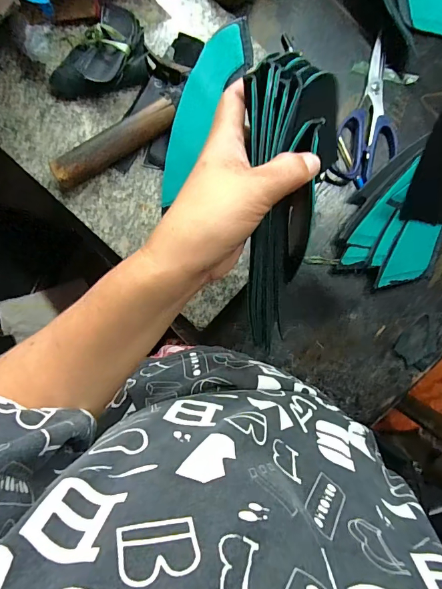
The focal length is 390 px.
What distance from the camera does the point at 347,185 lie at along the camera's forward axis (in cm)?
45.6

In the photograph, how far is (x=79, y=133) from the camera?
16.55 inches

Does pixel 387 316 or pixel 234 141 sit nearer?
pixel 234 141

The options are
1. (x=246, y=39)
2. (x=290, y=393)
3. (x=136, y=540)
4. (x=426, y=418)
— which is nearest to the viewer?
(x=136, y=540)

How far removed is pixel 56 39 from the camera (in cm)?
41.5

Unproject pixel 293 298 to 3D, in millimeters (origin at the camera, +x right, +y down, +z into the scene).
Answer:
(83, 5, 452)

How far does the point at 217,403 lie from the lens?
0.292 m

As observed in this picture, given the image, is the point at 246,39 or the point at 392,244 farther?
the point at 392,244

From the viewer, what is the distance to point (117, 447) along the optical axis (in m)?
0.219

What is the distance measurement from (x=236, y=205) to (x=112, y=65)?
0.273 meters

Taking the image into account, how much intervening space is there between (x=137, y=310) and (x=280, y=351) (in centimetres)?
24.8

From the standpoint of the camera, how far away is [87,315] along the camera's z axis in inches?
9.87

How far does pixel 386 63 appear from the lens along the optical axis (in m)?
0.452

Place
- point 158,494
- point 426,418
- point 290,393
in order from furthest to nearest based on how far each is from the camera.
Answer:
1. point 426,418
2. point 290,393
3. point 158,494

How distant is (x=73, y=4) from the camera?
403 millimetres

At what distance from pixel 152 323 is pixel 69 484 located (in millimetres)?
108

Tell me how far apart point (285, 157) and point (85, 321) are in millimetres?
158

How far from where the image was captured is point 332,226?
0.456 m

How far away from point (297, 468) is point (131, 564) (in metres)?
0.148

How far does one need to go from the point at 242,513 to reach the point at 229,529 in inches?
0.47

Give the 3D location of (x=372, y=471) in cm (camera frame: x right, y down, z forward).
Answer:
(12.5, 14.6, 32.5)

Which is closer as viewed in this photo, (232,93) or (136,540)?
(136,540)

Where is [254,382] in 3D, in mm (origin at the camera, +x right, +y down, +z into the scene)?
(31, 82, 367)
